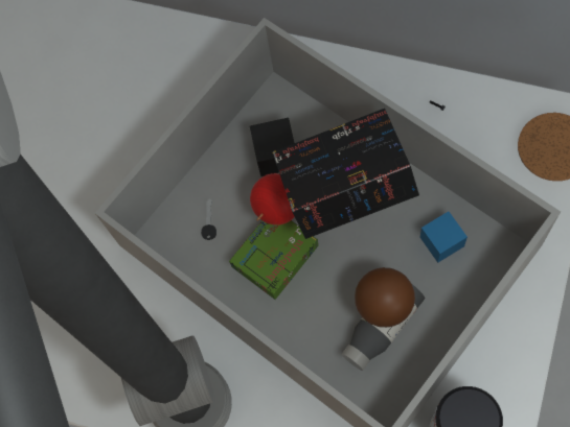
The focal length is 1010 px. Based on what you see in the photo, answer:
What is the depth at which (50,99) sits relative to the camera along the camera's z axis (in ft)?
4.227

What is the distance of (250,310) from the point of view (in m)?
1.174

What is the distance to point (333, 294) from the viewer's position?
46.19 inches

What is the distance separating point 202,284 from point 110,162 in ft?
0.660

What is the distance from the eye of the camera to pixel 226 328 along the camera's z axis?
1.172m

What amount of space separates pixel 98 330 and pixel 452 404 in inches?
17.09

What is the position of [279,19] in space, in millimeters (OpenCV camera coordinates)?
(-8, -313, 1624)

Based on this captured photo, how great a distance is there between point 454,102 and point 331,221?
10.87 inches

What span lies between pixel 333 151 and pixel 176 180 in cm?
23.7

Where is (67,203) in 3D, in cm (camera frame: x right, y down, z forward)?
(-26.9, -1.3, 123.9)

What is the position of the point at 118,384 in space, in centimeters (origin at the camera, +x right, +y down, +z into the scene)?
(-19.2, 19.8, 116.0)

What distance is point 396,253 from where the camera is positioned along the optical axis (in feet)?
3.885

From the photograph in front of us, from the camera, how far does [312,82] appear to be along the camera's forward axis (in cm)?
121.7

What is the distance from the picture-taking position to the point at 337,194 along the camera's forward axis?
1041 mm

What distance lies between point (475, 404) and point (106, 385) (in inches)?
16.75

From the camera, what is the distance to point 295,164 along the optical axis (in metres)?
1.077

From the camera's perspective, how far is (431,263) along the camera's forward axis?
1.177m
